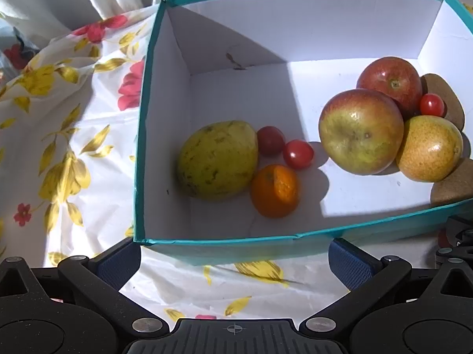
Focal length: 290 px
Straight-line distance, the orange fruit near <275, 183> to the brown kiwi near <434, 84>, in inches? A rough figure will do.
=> about 8 inches
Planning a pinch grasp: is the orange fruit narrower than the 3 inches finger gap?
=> yes
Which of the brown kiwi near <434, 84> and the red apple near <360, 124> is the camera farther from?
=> the brown kiwi
